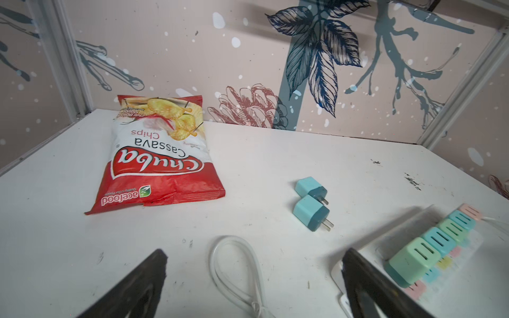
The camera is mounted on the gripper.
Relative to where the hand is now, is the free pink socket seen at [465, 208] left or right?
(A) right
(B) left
(A) right
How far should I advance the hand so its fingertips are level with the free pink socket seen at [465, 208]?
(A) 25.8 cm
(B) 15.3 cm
(B) 15.3 cm
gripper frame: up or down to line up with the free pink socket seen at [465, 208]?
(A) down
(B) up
(A) down
